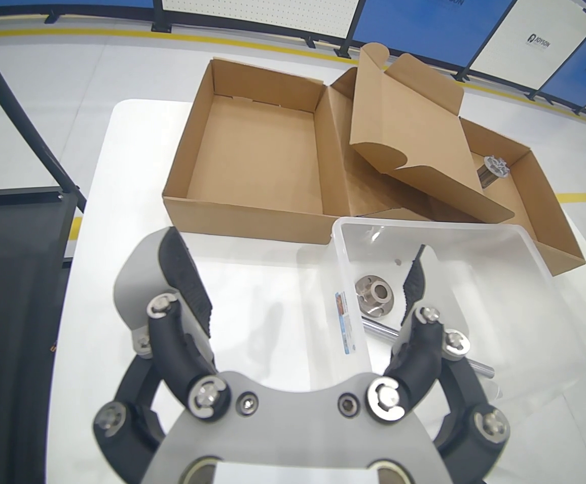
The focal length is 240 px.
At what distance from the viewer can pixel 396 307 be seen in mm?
344

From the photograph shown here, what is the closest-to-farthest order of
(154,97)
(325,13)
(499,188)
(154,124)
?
(154,124)
(499,188)
(154,97)
(325,13)

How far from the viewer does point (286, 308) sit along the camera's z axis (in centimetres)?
30.7

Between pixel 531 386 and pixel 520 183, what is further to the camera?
pixel 520 183

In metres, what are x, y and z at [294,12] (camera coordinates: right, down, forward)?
(0.013, -1.633, 1.615)

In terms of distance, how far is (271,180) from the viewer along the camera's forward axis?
392mm

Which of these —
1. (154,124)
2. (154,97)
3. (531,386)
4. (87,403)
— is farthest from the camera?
(154,97)

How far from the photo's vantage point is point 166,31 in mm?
1564

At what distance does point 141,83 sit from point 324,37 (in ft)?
4.565

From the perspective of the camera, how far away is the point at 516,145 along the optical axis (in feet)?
1.763

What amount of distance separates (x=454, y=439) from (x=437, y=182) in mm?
310

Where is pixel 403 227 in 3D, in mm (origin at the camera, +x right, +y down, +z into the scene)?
(134, -18, 295)

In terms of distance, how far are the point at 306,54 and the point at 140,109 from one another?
6.018 ft

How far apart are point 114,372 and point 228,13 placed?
7.206ft

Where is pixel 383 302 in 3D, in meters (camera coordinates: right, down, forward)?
(0.118, 0.078, 0.317)

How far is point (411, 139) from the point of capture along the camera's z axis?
0.396 m

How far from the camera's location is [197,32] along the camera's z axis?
1620mm

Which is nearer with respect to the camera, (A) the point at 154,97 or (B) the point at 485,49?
(A) the point at 154,97

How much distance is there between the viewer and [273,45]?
1.736m

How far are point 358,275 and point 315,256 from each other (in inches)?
2.65

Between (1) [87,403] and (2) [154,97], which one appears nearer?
(1) [87,403]

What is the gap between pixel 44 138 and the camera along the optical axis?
3.392 feet

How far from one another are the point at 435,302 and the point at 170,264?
3.96 inches
